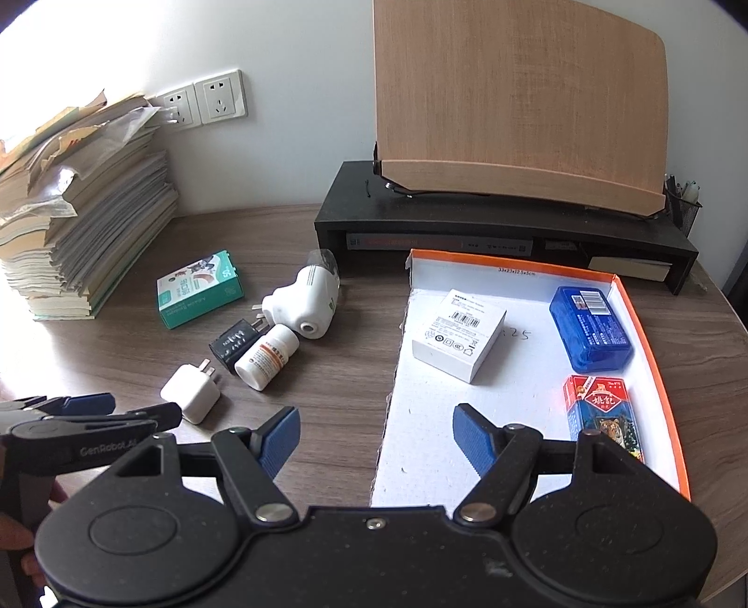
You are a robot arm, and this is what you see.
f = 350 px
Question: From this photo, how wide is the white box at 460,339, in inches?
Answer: 2.5 inches

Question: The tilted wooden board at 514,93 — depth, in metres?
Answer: Approximately 0.308 metres.

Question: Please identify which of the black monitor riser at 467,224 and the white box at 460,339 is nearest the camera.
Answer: That's the white box.

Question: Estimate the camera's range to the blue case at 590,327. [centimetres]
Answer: Maybe 27.9 centimetres.

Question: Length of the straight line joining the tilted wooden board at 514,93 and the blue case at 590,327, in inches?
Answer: The distance is about 10.6 inches.

